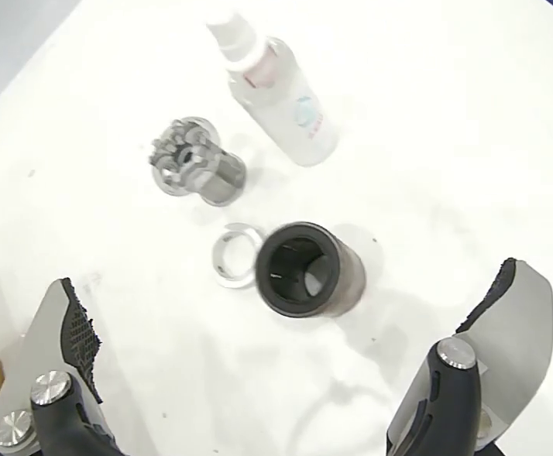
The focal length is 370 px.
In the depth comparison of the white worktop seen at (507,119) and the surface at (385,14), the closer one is the white worktop seen at (507,119).
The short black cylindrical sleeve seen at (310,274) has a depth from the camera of 25.6 cm.
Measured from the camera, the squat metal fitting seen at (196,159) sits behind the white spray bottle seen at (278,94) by 4.9 cm.
